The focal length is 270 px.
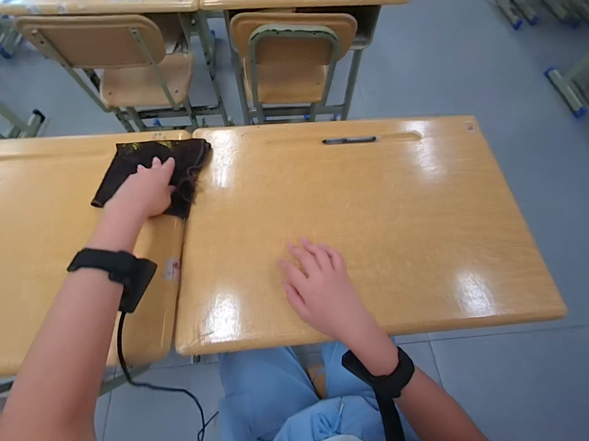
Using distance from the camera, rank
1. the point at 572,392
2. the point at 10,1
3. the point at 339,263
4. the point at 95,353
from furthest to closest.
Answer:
the point at 572,392 → the point at 10,1 → the point at 339,263 → the point at 95,353

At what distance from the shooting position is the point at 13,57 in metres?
1.743

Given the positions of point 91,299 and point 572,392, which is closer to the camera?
point 91,299

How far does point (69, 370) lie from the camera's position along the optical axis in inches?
9.29

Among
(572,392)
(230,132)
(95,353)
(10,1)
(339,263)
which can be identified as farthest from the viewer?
(572,392)

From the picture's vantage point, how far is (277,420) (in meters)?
0.530

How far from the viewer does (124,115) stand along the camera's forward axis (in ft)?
4.166

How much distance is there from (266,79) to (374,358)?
3.395 feet

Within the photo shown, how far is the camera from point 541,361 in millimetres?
893

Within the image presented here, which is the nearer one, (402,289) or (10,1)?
(402,289)

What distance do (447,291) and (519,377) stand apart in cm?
81.8

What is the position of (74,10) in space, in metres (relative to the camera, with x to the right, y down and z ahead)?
(-0.588, -0.561, 0.730)

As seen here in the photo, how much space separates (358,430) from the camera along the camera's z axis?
17.74 inches

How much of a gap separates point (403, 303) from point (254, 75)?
79.4cm

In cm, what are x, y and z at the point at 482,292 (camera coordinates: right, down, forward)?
(28.7, 10.9, 41.7)

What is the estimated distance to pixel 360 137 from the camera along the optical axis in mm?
532

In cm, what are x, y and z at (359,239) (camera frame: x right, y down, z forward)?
(10.6, 3.2, 44.6)

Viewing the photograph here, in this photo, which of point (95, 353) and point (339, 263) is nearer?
point (95, 353)

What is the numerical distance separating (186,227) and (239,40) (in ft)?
1.949

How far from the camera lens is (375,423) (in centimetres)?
44.4

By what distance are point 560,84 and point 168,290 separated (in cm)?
262.3

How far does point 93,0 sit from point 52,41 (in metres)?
0.155

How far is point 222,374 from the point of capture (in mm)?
608
